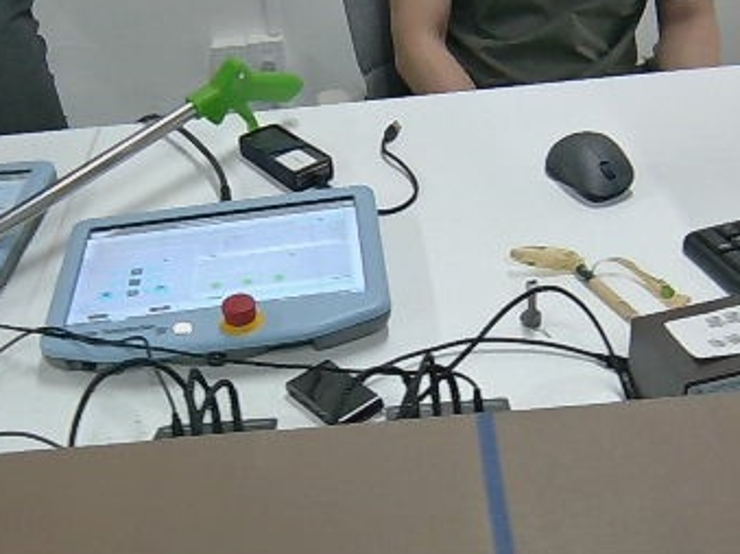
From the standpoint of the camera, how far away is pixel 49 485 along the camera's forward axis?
590 mm

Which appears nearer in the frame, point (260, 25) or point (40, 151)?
point (40, 151)

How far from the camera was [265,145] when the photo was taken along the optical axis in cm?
112.1

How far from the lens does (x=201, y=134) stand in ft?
3.900

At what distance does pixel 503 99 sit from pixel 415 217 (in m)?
0.272

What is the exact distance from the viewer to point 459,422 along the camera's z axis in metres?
0.604

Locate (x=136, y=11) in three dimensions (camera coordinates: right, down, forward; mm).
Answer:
(-541, -610, 2397)

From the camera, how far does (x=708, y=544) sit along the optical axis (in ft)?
1.682

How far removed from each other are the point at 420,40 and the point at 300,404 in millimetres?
795

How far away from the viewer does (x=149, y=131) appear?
1045mm

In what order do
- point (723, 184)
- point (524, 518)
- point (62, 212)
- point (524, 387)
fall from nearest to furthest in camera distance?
point (524, 518) → point (524, 387) → point (723, 184) → point (62, 212)

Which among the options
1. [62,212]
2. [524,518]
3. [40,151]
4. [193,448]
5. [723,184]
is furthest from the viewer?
[40,151]

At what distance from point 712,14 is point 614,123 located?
0.509 m

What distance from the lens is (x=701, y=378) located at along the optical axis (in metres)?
0.675

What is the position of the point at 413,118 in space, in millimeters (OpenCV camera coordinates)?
(50, -181, 1182)

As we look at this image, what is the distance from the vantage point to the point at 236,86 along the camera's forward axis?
3.571 feet

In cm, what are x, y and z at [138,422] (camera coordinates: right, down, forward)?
(-18.2, 11.4, 78.7)

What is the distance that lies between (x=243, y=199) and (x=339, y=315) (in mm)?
222

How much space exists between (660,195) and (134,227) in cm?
51.2

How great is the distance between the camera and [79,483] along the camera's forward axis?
58.9 centimetres

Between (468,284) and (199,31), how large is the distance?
1.710 meters

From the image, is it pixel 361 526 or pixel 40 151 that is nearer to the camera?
pixel 361 526

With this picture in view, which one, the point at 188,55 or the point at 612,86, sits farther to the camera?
the point at 188,55
